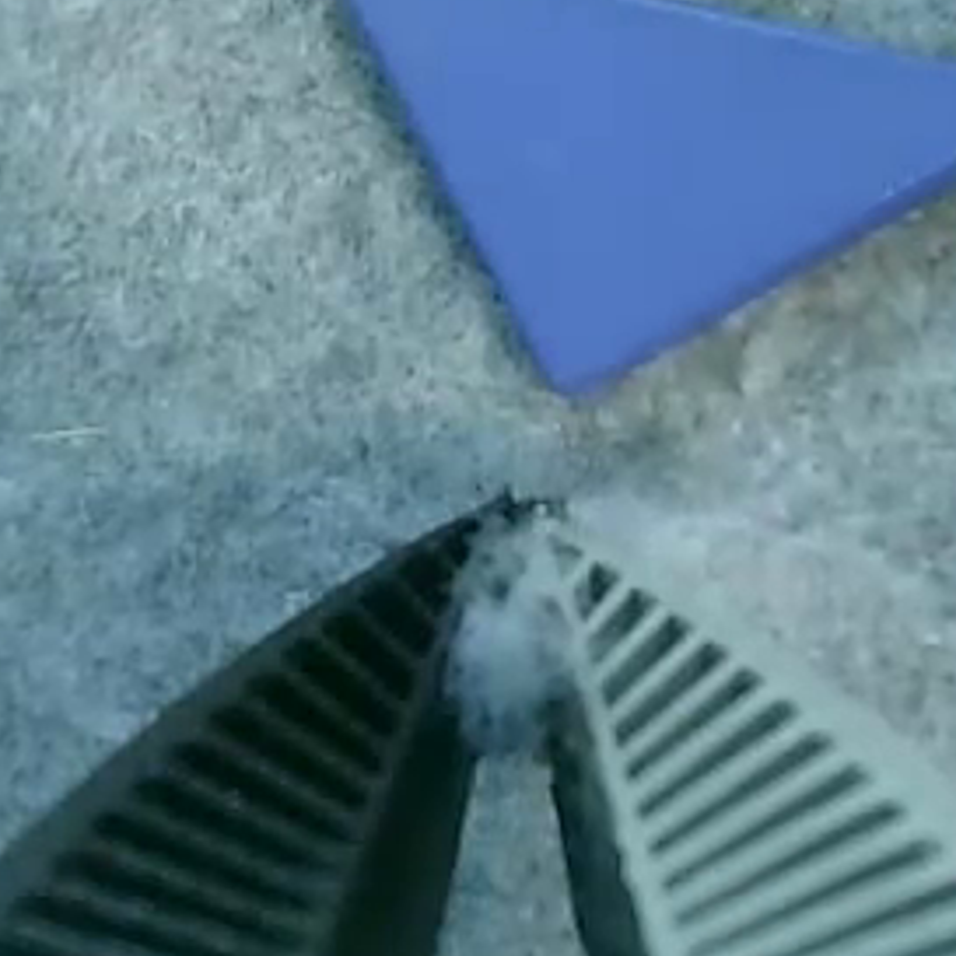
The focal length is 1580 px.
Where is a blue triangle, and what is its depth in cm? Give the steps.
Position in the image: (642, 152)
Edges: (615, 374), (696, 9)
Size in pixels = sqrt((696 - 615)^2 + (374 - 9)^2) = 374 px
Physical size: about 3.0 cm
Depth = focal length * physical size / size in pixels = 1580 * 3.0 / 374 = 12.7 cm
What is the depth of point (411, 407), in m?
0.138
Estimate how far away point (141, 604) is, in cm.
14.1
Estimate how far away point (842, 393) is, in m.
0.130
